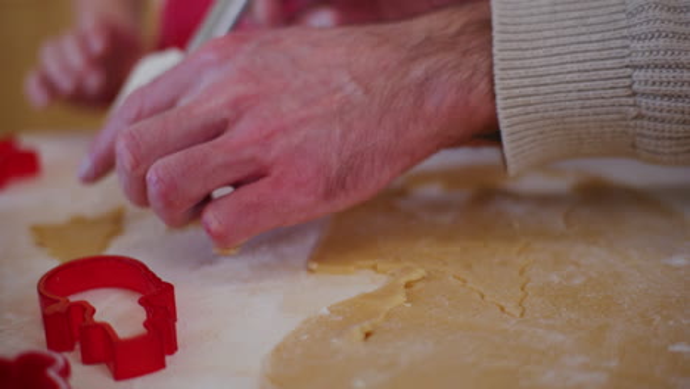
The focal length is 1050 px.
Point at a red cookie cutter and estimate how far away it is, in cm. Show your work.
Pixel: (103, 335)
Edge pixels: (39, 282), (176, 345)
Span in pixels = √((176 - 39)² + (345 - 282)²) = 151 px
True span ≈ 6.0 cm
Depth = focal length × true span / span in pixels = 1050 × 6.0 / 151 = 41.7 cm
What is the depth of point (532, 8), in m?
0.49
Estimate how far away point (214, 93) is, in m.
0.49
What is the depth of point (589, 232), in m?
0.51
